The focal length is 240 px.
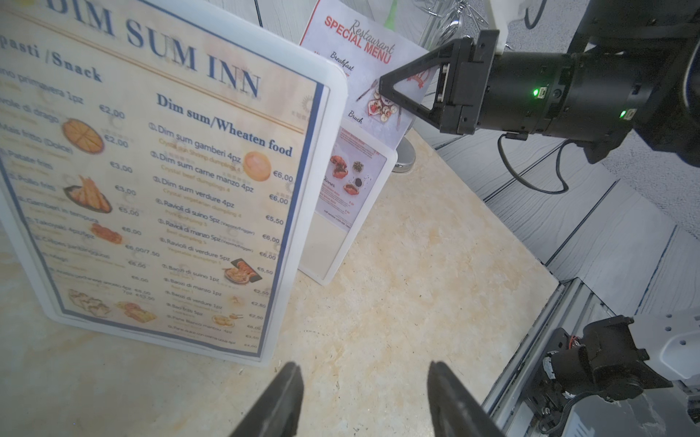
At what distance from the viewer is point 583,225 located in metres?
0.598

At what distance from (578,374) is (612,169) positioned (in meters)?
0.432

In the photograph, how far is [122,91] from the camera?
14.1 cm

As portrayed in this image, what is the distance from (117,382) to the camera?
9.46 inches

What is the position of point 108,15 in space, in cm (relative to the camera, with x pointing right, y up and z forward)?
(-12.7, 10.3, 12.4)

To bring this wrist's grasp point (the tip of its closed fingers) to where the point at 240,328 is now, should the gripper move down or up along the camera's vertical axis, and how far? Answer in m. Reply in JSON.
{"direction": "down", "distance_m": 0.043}

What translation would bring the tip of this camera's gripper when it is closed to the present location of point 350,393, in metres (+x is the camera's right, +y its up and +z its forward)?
(-0.010, -0.142, 0.215)

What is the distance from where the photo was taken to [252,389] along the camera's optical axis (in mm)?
275

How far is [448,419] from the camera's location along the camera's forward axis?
0.071 meters

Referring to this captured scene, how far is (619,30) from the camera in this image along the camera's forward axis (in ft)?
0.517

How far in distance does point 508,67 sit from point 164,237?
303 millimetres

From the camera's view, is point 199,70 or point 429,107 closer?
point 199,70

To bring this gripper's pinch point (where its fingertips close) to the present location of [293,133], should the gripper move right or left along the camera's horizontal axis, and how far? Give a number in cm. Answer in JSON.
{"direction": "left", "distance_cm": 4.1}

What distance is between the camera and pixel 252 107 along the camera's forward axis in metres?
0.146

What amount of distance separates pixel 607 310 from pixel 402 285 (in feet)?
1.763

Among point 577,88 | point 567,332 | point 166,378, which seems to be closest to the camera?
point 577,88

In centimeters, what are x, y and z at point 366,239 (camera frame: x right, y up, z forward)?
(1.6, -1.4, 45.9)

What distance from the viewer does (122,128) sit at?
0.151m

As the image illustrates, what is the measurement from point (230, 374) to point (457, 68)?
365 millimetres

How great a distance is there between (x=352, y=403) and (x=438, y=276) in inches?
10.41

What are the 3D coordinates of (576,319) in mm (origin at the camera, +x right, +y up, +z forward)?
(471, -176, 526)

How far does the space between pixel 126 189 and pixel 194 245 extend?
5.6 cm

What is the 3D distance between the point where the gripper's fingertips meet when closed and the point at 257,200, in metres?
0.131

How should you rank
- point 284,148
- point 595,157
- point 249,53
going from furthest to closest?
point 595,157 > point 284,148 > point 249,53

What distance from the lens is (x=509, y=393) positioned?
1.291 ft

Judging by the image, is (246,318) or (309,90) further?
(246,318)

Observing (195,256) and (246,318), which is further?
(246,318)
